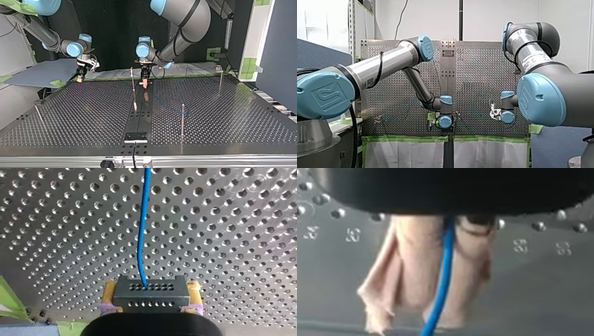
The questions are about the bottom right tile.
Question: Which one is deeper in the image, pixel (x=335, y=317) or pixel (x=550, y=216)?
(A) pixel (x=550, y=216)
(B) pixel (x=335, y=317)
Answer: (A) pixel (x=550, y=216)

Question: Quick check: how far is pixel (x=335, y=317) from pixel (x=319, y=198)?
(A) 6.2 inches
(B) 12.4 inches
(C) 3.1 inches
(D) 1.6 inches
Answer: (C) 3.1 inches

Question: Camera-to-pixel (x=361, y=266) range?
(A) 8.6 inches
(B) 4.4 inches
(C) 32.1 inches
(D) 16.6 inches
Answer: (A) 8.6 inches

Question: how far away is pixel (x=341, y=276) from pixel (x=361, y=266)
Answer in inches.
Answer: 0.4 inches

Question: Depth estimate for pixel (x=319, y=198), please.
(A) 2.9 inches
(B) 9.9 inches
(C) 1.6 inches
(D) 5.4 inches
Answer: (B) 9.9 inches

